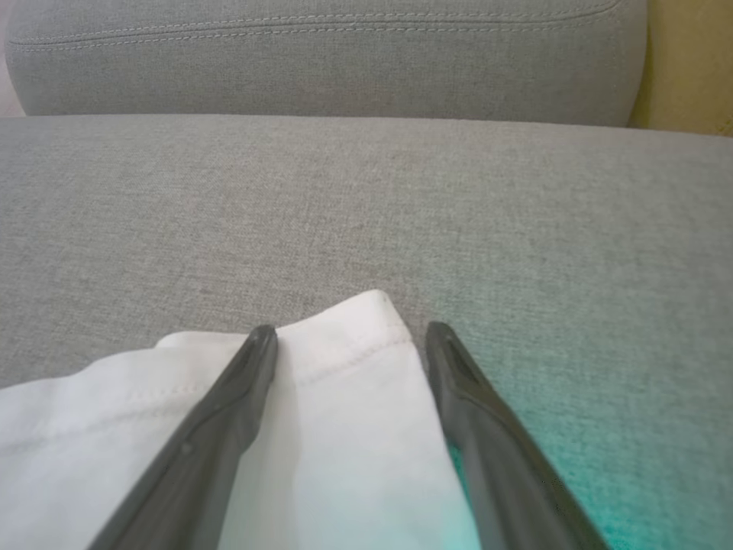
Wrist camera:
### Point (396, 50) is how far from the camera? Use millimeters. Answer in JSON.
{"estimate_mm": 271}

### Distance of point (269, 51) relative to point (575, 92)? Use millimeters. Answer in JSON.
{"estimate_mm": 220}

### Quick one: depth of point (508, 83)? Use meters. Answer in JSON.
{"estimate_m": 0.273}

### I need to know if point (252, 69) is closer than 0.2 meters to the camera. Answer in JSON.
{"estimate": false}

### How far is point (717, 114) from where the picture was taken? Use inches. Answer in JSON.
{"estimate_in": 10.4}

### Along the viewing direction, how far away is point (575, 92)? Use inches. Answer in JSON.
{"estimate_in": 10.8}

